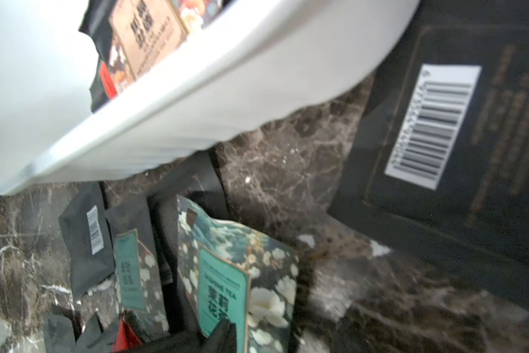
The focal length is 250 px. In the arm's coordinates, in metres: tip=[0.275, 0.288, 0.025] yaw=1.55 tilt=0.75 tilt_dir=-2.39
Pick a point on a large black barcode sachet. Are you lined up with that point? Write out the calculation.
Large black barcode sachet: at (504, 131)
Where the gripper would land if it went straight down: (286, 323)
Error right in the image ≈ 0.068 m
Error up in the image ≈ 0.063 m
Image right, in the arm's axes = (cos(yaw), sin(yaw)) = (cos(1.55), sin(1.55)) = (0.021, 1.000)
Image up, in the arm's axes = (-sin(yaw), cos(yaw)) = (-1.000, 0.021)
Move = error right × image right + error up × image up = 0.068 × (0.021, 1.000) + 0.063 × (-1.000, 0.021) = (-0.062, 0.069) m
Goal = tip + move = (0.275, 0.288) + (-0.062, 0.069) = (0.213, 0.357) m
Length of the move = √((-0.062)² + 0.069²) = 0.093 m
Lined up (within 0.02 m)? 0.093 ≥ 0.02, so no
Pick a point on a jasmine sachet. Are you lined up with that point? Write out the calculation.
Jasmine sachet: at (229, 288)
Where the gripper would land if it went straight down: (286, 323)
Error right in the image ≈ -0.027 m
Error up in the image ≈ 0.008 m
Image right, in the arm's axes = (cos(yaw), sin(yaw)) = (cos(1.55), sin(1.55)) = (0.021, 1.000)
Image up, in the arm's axes = (-sin(yaw), cos(yaw)) = (-1.000, 0.021)
Move = error right × image right + error up × image up = -0.027 × (0.021, 1.000) + 0.008 × (-1.000, 0.021) = (-0.009, -0.027) m
Goal = tip + move = (0.275, 0.288) + (-0.009, -0.027) = (0.266, 0.261) m
Length of the move = √((-0.009)² + (-0.027)²) = 0.028 m
Lined up (within 0.02 m)? 0.028 ≥ 0.02, so no
